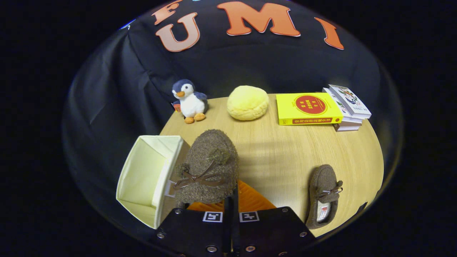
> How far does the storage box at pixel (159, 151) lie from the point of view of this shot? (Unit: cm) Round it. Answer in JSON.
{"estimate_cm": 34}
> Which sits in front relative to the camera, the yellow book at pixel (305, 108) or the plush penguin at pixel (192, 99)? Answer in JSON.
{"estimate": "yellow book"}
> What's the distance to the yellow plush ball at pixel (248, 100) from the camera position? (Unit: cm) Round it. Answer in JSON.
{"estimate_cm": 39}
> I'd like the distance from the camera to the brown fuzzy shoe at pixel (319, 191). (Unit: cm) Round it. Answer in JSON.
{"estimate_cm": 18}
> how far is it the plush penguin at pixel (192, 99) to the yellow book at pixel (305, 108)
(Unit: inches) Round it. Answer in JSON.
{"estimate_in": 18}
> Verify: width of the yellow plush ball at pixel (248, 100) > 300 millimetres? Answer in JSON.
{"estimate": false}
